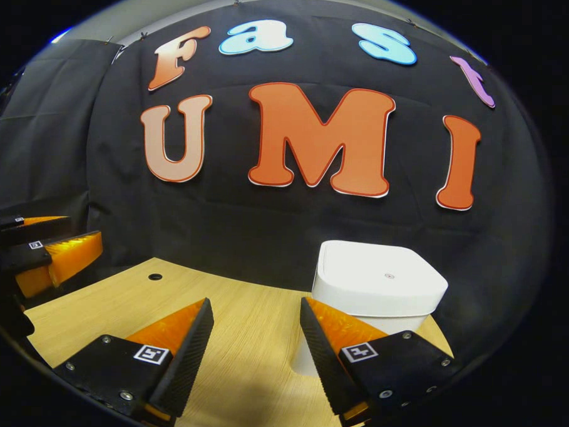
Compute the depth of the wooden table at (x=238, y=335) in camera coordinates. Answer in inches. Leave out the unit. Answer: 12.9
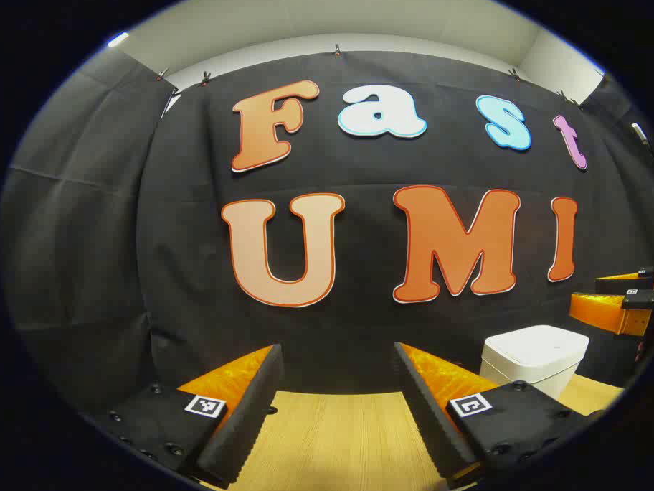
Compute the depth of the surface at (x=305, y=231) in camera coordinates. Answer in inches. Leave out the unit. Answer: 21.5
